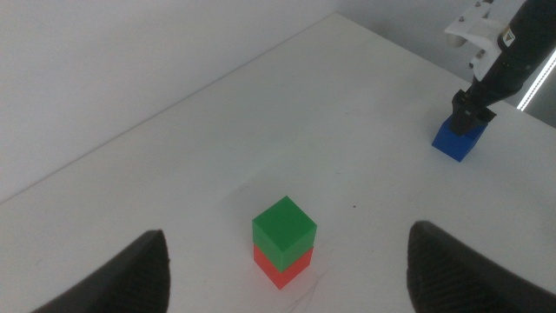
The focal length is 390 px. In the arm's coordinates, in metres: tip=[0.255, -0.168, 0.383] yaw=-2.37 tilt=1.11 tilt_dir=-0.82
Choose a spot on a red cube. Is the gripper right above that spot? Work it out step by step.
Red cube: pixel (274, 270)
Spot straight below the gripper: below the picture
Offset right in the picture ≈ 0.001 m
Offset up in the picture ≈ 0.158 m
Picture right, in the arm's axes = (cos(yaw), sin(yaw)) = (cos(-2.37), sin(-2.37)) = (-0.717, -0.697)
Picture up, in the arm's axes = (-sin(yaw), cos(yaw)) = (0.697, -0.717)
Move = offset right · picture right + offset up · picture up = 0.001 · (-0.717, -0.697) + 0.158 · (0.697, -0.717) = (0.109, -0.114) m
Goal = tip + move = (0.255, -0.168) + (0.109, -0.114) = (0.364, -0.282) m
Distance to move = √(0.109² + (-0.114)²) = 0.158 m
Lined up (within 0.02 m)? 0.158 ≥ 0.02, so no
